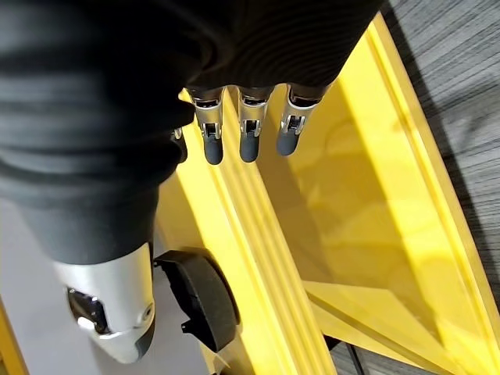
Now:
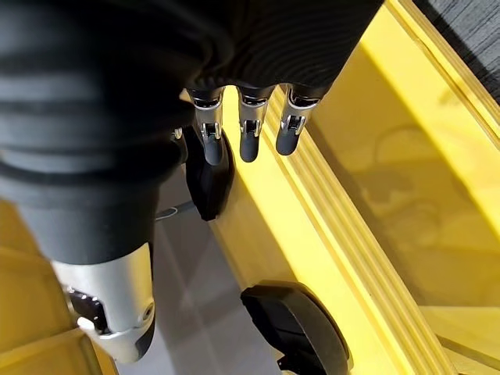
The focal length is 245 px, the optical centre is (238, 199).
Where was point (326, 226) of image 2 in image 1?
[224, 200]
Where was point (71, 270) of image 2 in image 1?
on the gripper
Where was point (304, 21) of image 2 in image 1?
on the gripper
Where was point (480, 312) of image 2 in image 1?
[373, 292]
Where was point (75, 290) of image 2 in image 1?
on the gripper
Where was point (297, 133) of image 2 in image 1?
on the gripper
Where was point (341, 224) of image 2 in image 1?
[240, 200]
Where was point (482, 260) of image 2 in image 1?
[381, 248]
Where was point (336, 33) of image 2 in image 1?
on the gripper
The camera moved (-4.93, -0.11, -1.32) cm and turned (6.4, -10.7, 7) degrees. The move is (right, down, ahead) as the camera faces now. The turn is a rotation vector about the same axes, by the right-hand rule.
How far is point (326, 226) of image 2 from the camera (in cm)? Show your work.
Same point in image 1: (224, 200)
Lens distortion: small
Corrected for the turn = (224, 200) rotated by (-6.4, 10.7, -7) degrees = (272, 227)
Disparity in x = 272 − 326 = -54 px
Pixels from centre = 272 − 238 = 34 px
Depth = (focal length × move right − pixels from centre × move ahead) ÷ disparity = (245 × (-4.93) − 34 × (-1.32)) ÷ (-54) = (-1207.85 − (-44.88)) ÷ (-54) = -1162.97 ÷ (-54) = 21.5 cm
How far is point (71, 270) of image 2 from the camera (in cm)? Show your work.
Same point in image 1: it moves with the camera, so can't triangulate
Depth ≈ 6.4 cm
